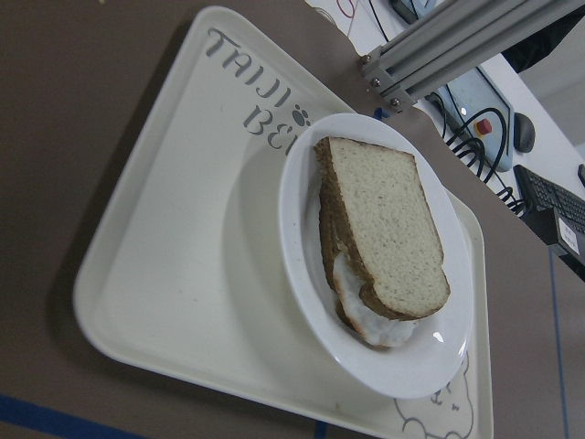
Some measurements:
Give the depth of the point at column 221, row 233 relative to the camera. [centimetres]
Depth: 25.2 cm.

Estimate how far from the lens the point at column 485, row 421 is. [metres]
Its depth is about 0.374 m.

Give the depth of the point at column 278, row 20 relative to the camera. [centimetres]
It's about 35.1 cm away.

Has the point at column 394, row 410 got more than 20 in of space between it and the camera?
No.

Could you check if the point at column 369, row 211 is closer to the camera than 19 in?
Yes.

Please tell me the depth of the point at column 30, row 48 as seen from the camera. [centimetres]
It's about 22.2 cm away.

